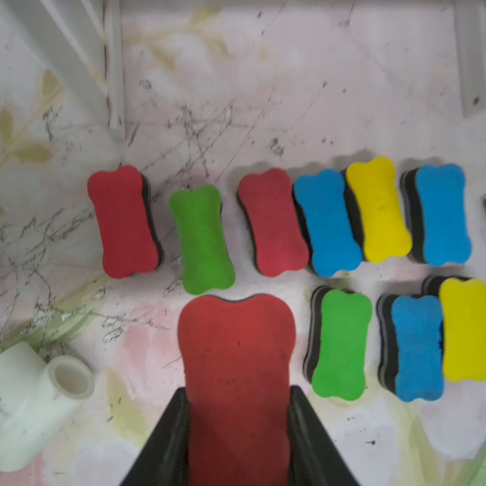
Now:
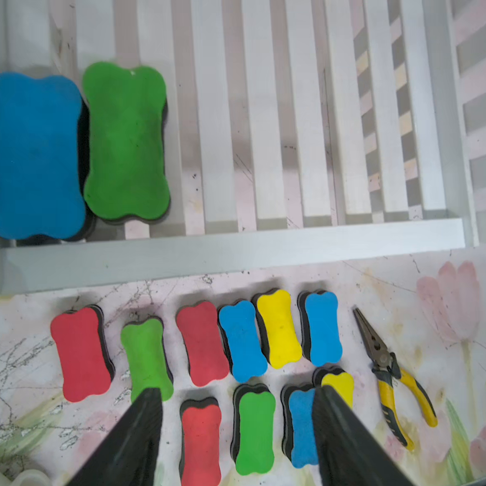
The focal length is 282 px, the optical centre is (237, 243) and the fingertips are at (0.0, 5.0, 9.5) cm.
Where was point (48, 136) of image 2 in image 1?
out of view
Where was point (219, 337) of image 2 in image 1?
[294, 215]
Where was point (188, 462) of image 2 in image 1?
[249, 374]
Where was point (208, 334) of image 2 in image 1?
[280, 209]
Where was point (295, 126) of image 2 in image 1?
out of view
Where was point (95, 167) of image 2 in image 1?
out of view
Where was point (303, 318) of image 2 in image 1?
[411, 203]
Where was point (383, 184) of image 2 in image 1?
out of view
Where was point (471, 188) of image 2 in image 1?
out of view
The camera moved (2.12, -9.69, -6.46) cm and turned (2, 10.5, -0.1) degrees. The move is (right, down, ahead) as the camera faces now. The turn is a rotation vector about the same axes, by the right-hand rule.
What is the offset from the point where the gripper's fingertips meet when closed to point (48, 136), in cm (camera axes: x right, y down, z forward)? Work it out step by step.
In image 1: out of view, so can't triangulate
Depth by eye ~ 12.7 cm
Right of the camera ~ -8.5 cm
Down from the camera ~ -4.5 cm
Offset = (right, down, depth) - fingertips = (-8.5, -4.5, 12.7) - (0.0, 5.0, 9.5) = (-8.5, -9.5, 3.2) cm
Between the fingers? no
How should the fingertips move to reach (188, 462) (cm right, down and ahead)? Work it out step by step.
In image 1: (249, 374)
Lens distortion: small, but non-square pixels can throw off triangulation
Depth by eye ~ 25.9 cm
Right of the camera ~ -4.5 cm
Down from the camera ~ 18.9 cm
Offset = (right, down, depth) - fingertips = (-4.5, 18.9, 25.9) - (0.0, 5.0, 9.5) = (-4.5, 13.9, 16.4) cm
Between the fingers? no
